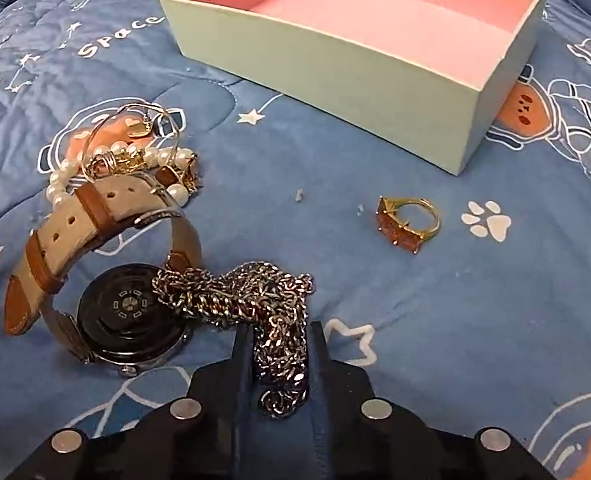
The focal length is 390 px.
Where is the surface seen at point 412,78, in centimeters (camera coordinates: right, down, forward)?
(4.5, -6.1, 13.6)

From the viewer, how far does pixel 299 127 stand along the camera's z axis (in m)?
0.183

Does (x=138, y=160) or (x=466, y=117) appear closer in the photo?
(x=466, y=117)

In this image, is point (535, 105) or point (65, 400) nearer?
point (65, 400)

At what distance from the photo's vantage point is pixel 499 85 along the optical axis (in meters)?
0.147

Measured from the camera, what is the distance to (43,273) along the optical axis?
81 mm

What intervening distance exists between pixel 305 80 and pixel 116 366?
14.8cm

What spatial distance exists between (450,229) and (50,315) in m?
0.140

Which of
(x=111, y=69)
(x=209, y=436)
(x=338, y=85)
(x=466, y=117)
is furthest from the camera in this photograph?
(x=111, y=69)

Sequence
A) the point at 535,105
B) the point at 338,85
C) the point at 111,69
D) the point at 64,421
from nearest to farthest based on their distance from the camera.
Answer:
1. the point at 64,421
2. the point at 338,85
3. the point at 535,105
4. the point at 111,69

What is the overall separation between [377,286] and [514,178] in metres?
0.088

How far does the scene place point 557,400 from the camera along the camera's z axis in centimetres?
10.1

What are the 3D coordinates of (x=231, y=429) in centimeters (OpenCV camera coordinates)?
(-1.3, 4.0, 7.4)

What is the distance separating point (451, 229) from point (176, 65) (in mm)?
191

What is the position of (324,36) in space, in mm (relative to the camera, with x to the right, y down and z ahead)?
(13, -85, 148)

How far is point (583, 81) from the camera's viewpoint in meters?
0.185

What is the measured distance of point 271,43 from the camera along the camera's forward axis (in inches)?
6.76

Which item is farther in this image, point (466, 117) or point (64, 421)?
point (466, 117)

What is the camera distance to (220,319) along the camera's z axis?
0.396ft

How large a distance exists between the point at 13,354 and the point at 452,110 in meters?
0.185

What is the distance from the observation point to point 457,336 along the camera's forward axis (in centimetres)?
11.7

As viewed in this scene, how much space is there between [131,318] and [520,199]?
0.521ft

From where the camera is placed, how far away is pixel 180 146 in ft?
0.584
